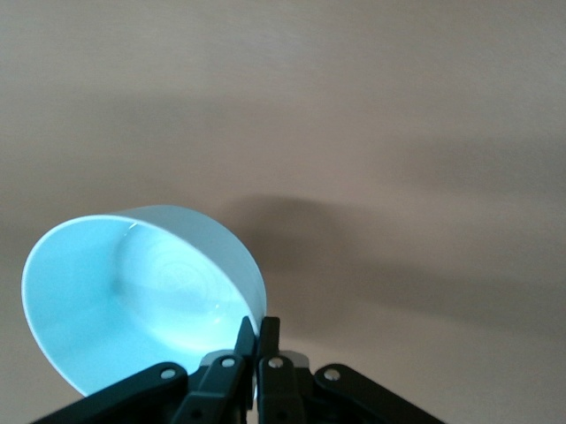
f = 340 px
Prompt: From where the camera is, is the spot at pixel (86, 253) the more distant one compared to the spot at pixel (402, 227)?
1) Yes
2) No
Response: 2) No

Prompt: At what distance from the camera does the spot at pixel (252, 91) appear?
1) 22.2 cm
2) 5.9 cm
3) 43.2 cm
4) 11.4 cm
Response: 1) 22.2 cm

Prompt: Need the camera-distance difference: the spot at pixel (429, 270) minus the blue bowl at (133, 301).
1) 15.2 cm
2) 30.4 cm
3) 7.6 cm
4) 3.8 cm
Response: 4) 3.8 cm

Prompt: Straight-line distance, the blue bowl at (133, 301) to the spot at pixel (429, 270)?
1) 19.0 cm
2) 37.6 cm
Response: 1) 19.0 cm

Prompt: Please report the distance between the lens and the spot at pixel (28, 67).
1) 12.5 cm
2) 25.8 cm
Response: 2) 25.8 cm

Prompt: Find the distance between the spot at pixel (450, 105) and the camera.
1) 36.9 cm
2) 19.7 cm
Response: 2) 19.7 cm

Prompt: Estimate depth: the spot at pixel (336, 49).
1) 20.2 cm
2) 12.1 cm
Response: 1) 20.2 cm

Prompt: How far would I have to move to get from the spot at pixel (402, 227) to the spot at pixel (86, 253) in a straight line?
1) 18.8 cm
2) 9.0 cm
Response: 1) 18.8 cm

